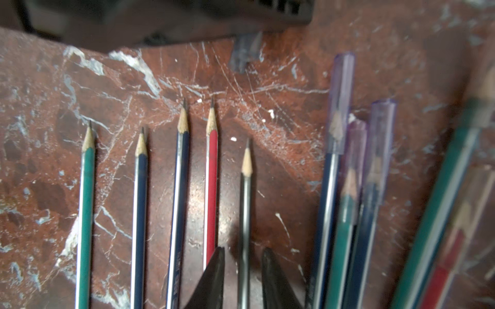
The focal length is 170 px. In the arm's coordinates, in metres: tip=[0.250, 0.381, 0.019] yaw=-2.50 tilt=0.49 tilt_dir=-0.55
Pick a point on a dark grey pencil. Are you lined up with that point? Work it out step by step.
Dark grey pencil: pixel (245, 208)
Spot straight below the gripper: (245, 249)
Error right in the image ~ 0.000 m
Error up in the image ~ 0.022 m
Image right, in the arm's axes = (cos(yaw), sin(yaw)) = (cos(-2.50), sin(-2.50)) = (-0.801, -0.598)
Image up, in the arm's axes = (-sin(yaw), cos(yaw)) = (0.598, -0.801)
Move = error right * image right + error up * image up = 0.000 * (-0.801, -0.598) + 0.022 * (0.598, -0.801) = (0.013, -0.018) m
New position = tip + move = (0.250, 0.381) + (0.013, -0.018) = (0.263, 0.363) m
Length of the move = sqrt(0.013**2 + (-0.018)**2) = 0.022 m
Lined up (within 0.02 m)? 0.022 >= 0.02, so no
